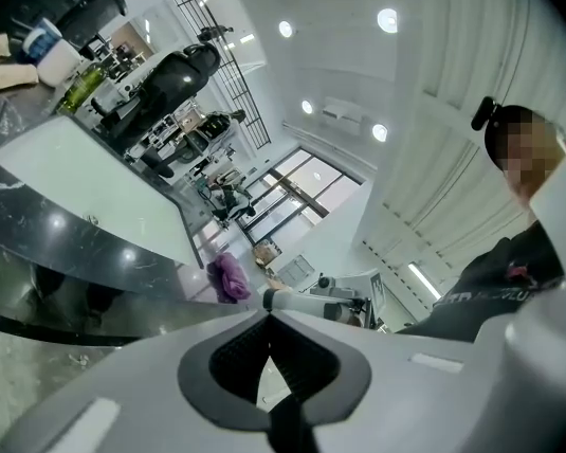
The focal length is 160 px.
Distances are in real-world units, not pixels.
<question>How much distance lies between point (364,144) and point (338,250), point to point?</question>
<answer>about 3.55 m</answer>
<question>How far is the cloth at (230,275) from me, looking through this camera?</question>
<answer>about 0.40 m</answer>
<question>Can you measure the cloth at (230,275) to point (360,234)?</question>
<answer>about 3.80 m</answer>
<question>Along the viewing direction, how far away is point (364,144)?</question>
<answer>about 4.69 m</answer>
